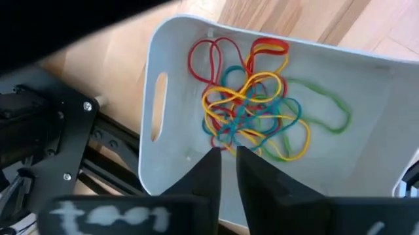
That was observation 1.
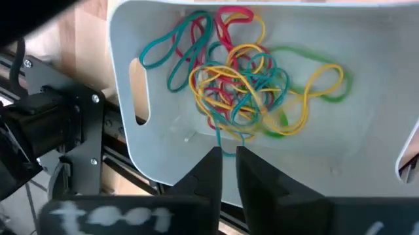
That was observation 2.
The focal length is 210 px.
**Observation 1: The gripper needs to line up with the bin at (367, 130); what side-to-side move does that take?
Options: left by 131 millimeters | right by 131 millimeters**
right by 131 millimeters

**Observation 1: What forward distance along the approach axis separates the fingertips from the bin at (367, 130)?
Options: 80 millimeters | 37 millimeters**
80 millimeters

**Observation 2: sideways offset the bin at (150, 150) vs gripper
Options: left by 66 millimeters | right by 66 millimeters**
left by 66 millimeters

